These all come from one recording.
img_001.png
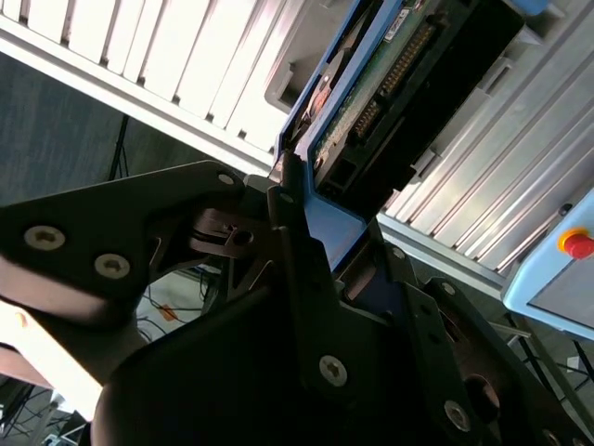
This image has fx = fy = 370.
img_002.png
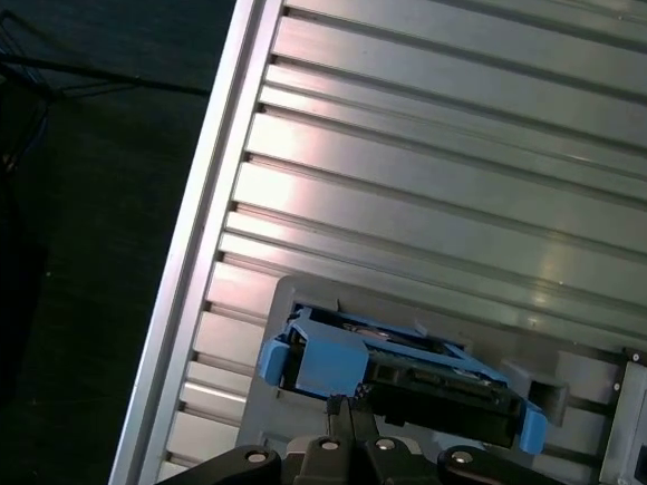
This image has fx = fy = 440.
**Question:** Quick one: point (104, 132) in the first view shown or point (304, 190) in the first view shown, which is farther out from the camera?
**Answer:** point (104, 132) in the first view shown

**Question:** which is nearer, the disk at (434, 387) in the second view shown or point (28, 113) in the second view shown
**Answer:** disk at (434, 387) in the second view shown

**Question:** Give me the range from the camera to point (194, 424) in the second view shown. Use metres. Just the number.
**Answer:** 0.336

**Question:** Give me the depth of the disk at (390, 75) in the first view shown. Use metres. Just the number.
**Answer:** 0.115

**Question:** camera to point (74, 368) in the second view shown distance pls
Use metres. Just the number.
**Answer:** 1.159

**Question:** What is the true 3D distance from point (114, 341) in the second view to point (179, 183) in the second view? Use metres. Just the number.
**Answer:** 0.452

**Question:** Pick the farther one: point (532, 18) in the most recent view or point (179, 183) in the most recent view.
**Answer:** point (179, 183) in the most recent view

